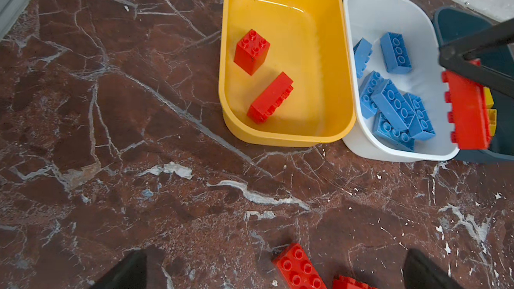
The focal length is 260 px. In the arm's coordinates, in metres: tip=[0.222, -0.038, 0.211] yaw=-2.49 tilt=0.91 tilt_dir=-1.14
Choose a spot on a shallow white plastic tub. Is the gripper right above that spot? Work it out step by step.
Shallow white plastic tub: at (377, 13)
Where the gripper would land: (217, 251)
Error right in the image: about 0.228 m
Error up in the image: about 0.329 m
Image right, in the arm's axes = (cos(yaw), sin(yaw)) = (cos(-2.49), sin(-2.49)) = (-0.795, -0.606)
Image up, in the arm's axes = (-sin(yaw), cos(yaw)) = (0.606, -0.795)
Move = error right * image right + error up * image up = 0.228 * (-0.795, -0.606) + 0.329 * (0.606, -0.795) = (0.018, -0.400) m
Goal = tip + move = (0.222, -0.038) + (0.018, -0.400) = (0.240, -0.438) m
Length of the move = sqrt(0.018^2 + (-0.400)^2) = 0.400 m
Lined up (within 0.02 m)? 0.400 >= 0.02, so no
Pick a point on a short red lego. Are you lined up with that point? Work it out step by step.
Short red lego: at (308, 287)
Where the gripper would land: (217, 251)
Error right in the image: about 0.094 m
Error up in the image: about -0.032 m
Image right, in the arm's axes = (cos(yaw), sin(yaw)) = (cos(-2.49), sin(-2.49)) = (-0.795, -0.606)
Image up, in the arm's axes = (-sin(yaw), cos(yaw)) = (0.606, -0.795)
Move = error right * image right + error up * image up = 0.094 * (-0.795, -0.606) + (-0.032) * (0.606, -0.795) = (-0.094, -0.032) m
Goal = tip + move = (0.222, -0.038) + (-0.094, -0.032) = (0.128, -0.070) m
Length of the move = sqrt((-0.094)^2 + (-0.032)^2) = 0.099 m
Lined up (within 0.02 m)? 0.099 >= 0.02, so no
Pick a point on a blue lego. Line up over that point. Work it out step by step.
Blue lego: at (398, 64)
Where the gripper would land: (217, 251)
Error right in the image: about 0.266 m
Error up in the image: about 0.253 m
Image right, in the arm's axes = (cos(yaw), sin(yaw)) = (cos(-2.49), sin(-2.49)) = (-0.795, -0.606)
Image up, in the arm's axes = (-sin(yaw), cos(yaw)) = (0.606, -0.795)
Move = error right * image right + error up * image up = 0.266 * (-0.795, -0.606) + 0.253 * (0.606, -0.795) = (-0.058, -0.362) m
Goal = tip + move = (0.222, -0.038) + (-0.058, -0.362) = (0.164, -0.400) m
Length of the move = sqrt((-0.058)^2 + (-0.362)^2) = 0.367 m
Lined up to begin with (within 0.02 m)? 0.367 >= 0.02, so no
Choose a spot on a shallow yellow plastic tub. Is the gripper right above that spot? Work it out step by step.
Shallow yellow plastic tub: at (282, 0)
Where the gripper would land: (217, 251)
Error right in the image: about 0.071 m
Error up in the image: about 0.333 m
Image right, in the arm's axes = (cos(yaw), sin(yaw)) = (cos(-2.49), sin(-2.49)) = (-0.795, -0.606)
Image up, in the arm's axes = (-sin(yaw), cos(yaw)) = (0.606, -0.795)
Move = error right * image right + error up * image up = 0.071 * (-0.795, -0.606) + 0.333 * (0.606, -0.795) = (0.145, -0.308) m
Goal = tip + move = (0.222, -0.038) + (0.145, -0.308) = (0.367, -0.346) m
Length of the move = sqrt(0.145^2 + (-0.308)^2) = 0.340 m
Lined up (within 0.02 m)? 0.340 >= 0.02, so no
